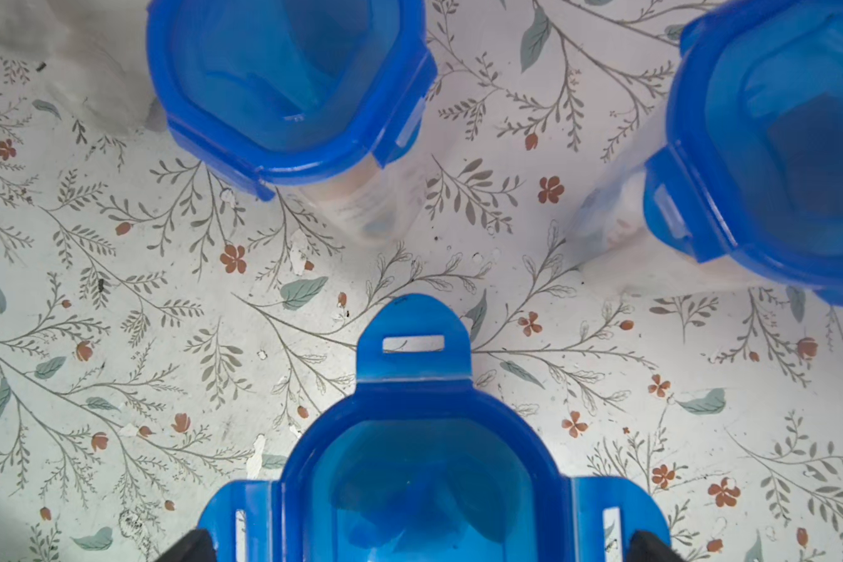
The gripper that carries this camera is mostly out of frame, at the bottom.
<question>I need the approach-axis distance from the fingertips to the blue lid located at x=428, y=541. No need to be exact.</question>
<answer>~15 mm</answer>
